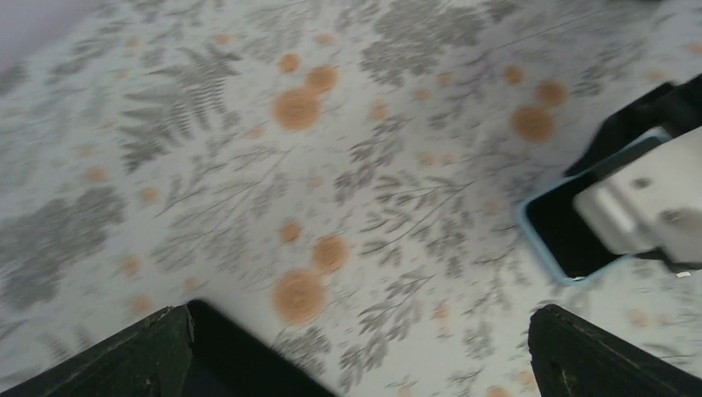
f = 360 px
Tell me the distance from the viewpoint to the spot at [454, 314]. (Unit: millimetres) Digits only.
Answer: 274
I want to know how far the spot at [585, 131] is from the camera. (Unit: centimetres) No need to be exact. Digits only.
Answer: 33
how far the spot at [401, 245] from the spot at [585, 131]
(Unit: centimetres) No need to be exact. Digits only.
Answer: 20
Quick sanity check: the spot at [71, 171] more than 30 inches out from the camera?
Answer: Nope.
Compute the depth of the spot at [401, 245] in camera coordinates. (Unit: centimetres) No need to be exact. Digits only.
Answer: 29
